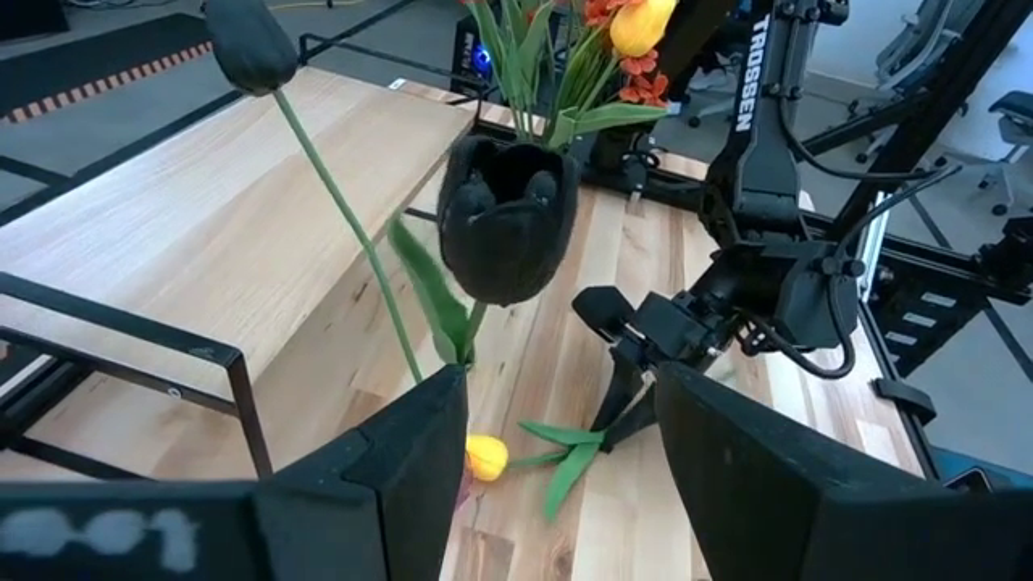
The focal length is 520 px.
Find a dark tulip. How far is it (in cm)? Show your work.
Pixel: (252, 47)
Endpoints: (217, 57), (279, 26)
Size in pixels = √((279 − 217)² + (57 − 26)²) = 69 px
True size ≈ 3.2 cm
Depth = focal length × true size ÷ size in pixels = 520 × 3.2 ÷ 69 = 24.1 cm
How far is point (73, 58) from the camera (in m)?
2.463
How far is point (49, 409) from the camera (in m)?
0.381
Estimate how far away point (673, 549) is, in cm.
39.3
